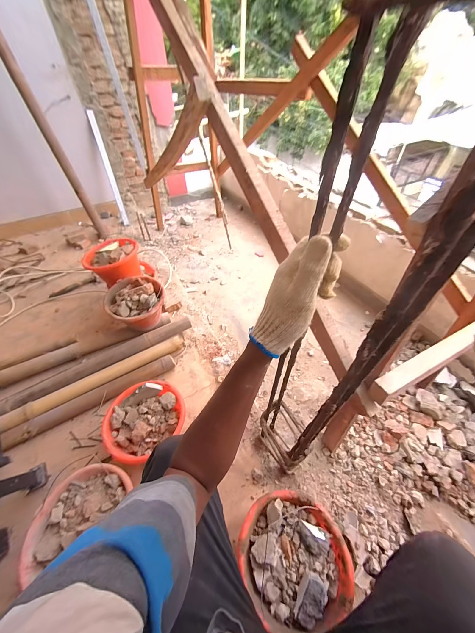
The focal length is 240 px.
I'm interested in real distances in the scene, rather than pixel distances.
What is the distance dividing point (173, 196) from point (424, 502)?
2349mm

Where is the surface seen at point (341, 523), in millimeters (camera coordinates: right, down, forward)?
(293, 583, 663)

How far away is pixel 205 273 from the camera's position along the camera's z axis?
1508mm

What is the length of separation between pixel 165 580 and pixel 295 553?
48.8 centimetres

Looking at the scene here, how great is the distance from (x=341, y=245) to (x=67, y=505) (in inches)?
32.31

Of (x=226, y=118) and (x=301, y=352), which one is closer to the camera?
(x=226, y=118)

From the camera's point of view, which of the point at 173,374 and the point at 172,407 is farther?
the point at 173,374

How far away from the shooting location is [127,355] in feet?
3.134

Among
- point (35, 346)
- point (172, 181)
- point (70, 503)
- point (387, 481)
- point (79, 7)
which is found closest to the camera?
point (70, 503)

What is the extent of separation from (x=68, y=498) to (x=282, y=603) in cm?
53.9

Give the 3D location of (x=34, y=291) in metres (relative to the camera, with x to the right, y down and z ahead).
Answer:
(-1.073, -0.131, 1.244)

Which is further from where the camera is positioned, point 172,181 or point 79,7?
point 172,181

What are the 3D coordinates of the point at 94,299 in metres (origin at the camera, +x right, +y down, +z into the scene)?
(-0.755, -0.089, 1.239)

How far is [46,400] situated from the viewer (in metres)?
0.807

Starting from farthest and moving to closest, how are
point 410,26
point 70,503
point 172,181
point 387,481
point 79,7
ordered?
point 172,181
point 79,7
point 387,481
point 70,503
point 410,26

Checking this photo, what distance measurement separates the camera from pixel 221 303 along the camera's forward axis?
1.348 meters

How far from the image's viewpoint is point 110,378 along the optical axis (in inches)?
35.41

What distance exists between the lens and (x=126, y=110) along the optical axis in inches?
56.14

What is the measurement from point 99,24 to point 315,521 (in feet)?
7.359

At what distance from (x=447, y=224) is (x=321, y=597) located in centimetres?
70.7

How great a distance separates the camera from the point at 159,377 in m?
0.963

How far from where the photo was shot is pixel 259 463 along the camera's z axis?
767 millimetres

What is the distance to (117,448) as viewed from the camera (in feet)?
2.193
